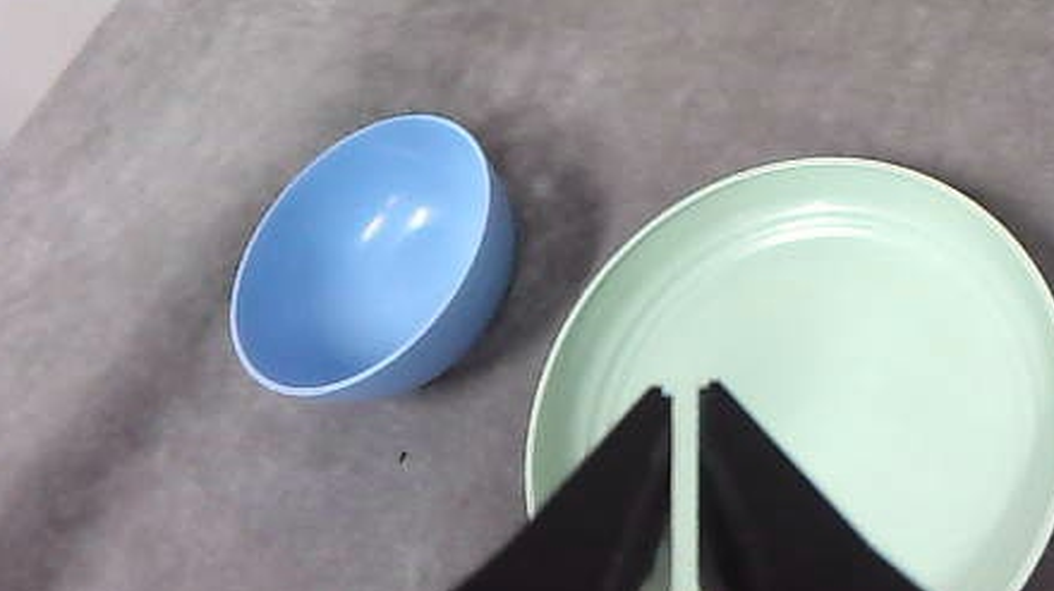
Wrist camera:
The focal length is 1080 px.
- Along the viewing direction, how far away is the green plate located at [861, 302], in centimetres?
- 40.6 centimetres.
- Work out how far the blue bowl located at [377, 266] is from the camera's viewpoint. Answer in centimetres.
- 52.3 centimetres.
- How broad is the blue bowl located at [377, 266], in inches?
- 5.1 inches.
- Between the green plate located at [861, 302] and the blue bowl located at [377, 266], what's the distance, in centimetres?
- 24.5 centimetres.
